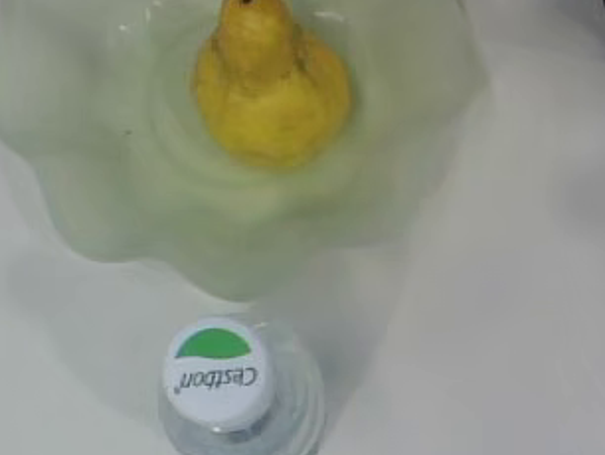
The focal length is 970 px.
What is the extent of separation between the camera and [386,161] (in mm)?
454

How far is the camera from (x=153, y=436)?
445 millimetres

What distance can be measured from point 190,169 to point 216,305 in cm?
6.8

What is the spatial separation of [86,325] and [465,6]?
24.7 cm

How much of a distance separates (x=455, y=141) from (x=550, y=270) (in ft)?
0.26

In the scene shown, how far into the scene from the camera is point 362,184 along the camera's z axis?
45.7 centimetres

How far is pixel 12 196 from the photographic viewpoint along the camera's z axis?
0.48 meters

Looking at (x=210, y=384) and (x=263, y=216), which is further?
(x=263, y=216)

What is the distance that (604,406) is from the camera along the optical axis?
0.44 meters

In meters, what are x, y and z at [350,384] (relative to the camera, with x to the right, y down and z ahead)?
(0.022, 0.073, 0.447)

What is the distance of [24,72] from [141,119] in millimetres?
62

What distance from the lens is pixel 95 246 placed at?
16.47 inches

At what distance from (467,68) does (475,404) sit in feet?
0.50

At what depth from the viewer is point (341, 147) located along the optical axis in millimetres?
471

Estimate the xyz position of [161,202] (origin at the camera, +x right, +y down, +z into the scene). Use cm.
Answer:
(-6.8, -1.2, 46.7)

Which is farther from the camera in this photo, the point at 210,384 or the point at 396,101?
the point at 396,101

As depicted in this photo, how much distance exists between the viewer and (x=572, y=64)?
0.49 meters

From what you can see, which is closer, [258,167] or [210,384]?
[210,384]

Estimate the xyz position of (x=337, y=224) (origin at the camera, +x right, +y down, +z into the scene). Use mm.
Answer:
(16, -1, 438)

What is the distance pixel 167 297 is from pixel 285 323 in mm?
58

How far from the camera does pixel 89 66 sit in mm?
477
